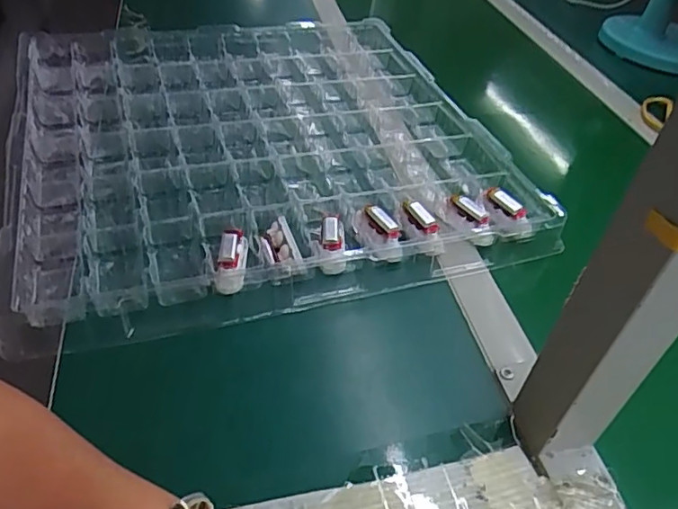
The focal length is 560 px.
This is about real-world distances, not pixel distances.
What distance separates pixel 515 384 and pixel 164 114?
45.2 centimetres

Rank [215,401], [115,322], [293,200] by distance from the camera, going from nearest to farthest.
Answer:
[215,401], [115,322], [293,200]

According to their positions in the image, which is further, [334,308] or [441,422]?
[334,308]

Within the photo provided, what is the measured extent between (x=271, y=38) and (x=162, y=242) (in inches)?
15.96

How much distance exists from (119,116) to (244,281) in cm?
28.7

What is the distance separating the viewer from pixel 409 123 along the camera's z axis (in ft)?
2.104

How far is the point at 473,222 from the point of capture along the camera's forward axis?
50.4 centimetres

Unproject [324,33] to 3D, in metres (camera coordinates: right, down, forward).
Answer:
(-0.021, -0.310, 0.782)

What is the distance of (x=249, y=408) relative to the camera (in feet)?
1.216

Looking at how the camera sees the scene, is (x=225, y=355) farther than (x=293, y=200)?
No

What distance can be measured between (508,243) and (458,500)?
244 mm

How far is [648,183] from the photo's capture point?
256 mm

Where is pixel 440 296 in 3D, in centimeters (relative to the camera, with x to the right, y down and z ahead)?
(8.4, 3.5, 46.2)

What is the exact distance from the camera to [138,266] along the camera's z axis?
0.453 meters

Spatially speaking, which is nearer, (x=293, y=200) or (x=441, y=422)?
(x=441, y=422)

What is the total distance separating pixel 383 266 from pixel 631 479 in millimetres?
464

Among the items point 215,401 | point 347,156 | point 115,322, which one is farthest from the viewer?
point 347,156

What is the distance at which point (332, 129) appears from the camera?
2.037 feet

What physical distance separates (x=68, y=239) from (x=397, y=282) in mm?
265

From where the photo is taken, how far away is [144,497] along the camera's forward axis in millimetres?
255

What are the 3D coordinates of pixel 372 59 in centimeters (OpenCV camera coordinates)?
(4.5, -26.1, 74.8)

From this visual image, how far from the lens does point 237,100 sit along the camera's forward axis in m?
0.642

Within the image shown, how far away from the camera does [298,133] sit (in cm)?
60.7
